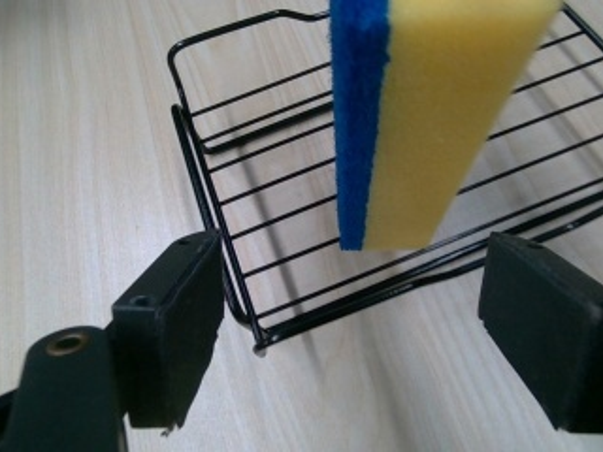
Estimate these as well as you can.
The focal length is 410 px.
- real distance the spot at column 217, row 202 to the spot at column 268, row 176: 30 mm
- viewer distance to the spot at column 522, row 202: 196 mm
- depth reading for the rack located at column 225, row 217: 216 mm
